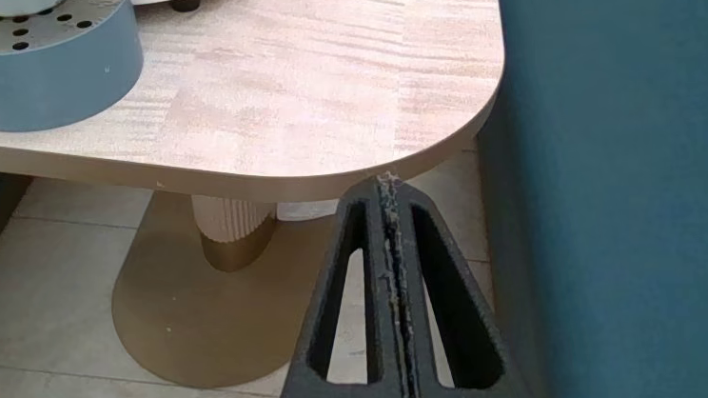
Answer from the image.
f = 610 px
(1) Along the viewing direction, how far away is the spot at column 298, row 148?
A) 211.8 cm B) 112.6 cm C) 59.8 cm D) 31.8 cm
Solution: D) 31.8 cm
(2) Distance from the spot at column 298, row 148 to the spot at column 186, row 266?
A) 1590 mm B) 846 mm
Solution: B) 846 mm
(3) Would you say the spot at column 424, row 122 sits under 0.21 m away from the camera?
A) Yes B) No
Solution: B) No
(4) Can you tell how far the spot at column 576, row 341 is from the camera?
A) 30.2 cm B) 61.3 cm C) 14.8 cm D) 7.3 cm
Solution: B) 61.3 cm
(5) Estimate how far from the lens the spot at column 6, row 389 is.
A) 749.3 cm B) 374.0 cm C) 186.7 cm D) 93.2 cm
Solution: D) 93.2 cm
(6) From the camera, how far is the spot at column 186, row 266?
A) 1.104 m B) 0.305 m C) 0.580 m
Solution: A) 1.104 m
